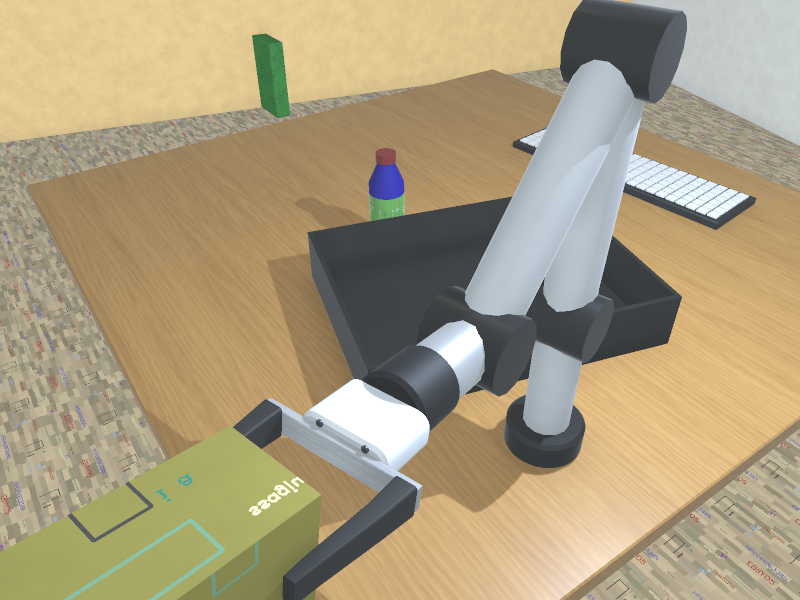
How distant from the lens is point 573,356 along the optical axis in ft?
2.002

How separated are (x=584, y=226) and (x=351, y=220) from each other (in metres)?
0.615

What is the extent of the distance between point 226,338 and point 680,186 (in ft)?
2.681

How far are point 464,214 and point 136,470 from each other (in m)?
1.023

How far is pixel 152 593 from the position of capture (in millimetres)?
255

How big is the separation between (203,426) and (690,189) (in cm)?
89.7

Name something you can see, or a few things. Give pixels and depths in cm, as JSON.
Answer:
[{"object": "bottle", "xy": [386, 187], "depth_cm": 97.0}]

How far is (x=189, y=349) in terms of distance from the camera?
0.857 metres

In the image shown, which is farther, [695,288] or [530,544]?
[695,288]

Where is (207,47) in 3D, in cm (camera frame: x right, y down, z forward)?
(-88.9, -116.6, 308.6)

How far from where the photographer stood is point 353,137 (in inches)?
54.63

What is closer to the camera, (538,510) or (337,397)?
(337,397)

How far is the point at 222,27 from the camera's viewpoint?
120.47 inches

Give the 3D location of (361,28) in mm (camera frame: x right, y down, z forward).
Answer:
(-189, -1335, 3284)

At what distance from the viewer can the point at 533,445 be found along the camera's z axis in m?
0.685

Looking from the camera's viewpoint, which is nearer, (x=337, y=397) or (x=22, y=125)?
(x=337, y=397)

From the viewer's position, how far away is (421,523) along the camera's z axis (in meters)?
0.650

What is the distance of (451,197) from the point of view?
3.863ft
